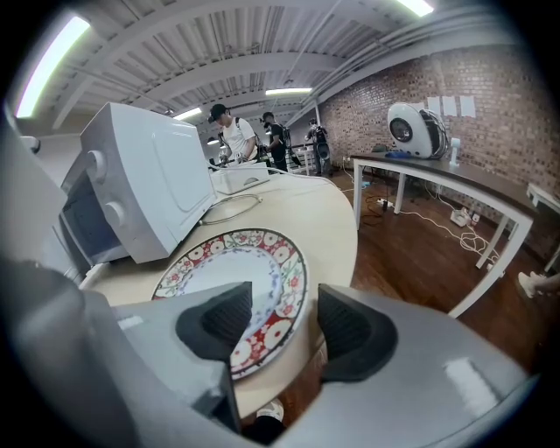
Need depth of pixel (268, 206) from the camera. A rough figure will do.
12 in
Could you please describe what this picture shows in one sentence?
A wide-angle view from a gripper shows its two dark-tipped fingers near a floral-rimmed plate on a pale table, with a white microwave beside it and people standing in the background of a large room with a brick wall.
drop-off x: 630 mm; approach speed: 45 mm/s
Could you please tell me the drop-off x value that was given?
The drop-off x value given is 630 mm.
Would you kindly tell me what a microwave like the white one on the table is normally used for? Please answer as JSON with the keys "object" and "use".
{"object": "microwave", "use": "heating or cooking food"}
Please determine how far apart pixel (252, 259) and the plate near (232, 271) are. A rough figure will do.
1 in
